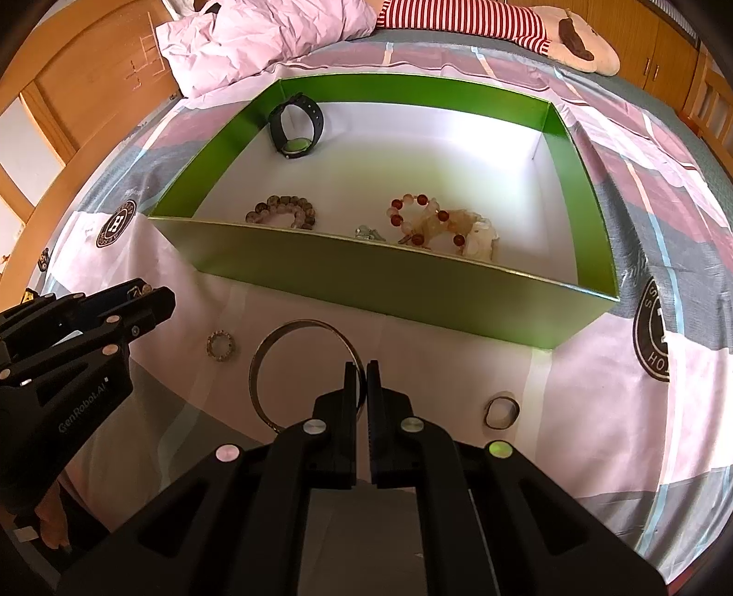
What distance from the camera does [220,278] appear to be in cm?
20.1

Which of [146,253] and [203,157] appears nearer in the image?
[203,157]

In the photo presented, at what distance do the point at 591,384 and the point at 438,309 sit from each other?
0.122 metres

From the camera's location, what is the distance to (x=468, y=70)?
1.194 ft

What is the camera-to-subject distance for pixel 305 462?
0.066 metres

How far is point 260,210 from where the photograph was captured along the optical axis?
21.9 centimetres

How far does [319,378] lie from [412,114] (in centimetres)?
24.8

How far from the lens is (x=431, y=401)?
0.150 meters

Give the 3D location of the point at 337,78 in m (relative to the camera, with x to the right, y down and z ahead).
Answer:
(-0.027, -0.211, 0.215)

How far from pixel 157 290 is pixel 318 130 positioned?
7.88 inches

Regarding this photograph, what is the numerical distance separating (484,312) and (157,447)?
233 mm

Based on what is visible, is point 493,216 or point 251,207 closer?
point 493,216

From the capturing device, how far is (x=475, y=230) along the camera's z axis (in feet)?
0.483

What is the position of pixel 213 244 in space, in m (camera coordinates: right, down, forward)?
(-0.093, -0.032, 0.153)

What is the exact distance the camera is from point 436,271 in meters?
0.116

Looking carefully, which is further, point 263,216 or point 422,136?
point 422,136

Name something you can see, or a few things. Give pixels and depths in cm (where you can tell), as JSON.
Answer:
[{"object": "silver bangle", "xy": [302, 373]}, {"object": "dark ring", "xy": [501, 411]}, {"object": "green box", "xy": [367, 283], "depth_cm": 14.4}, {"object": "brown bead bracelet", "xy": [282, 207]}, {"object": "small beaded ring", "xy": [220, 346]}, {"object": "black watch", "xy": [297, 130], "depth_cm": 27.9}]

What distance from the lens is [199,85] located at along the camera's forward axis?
1.316ft
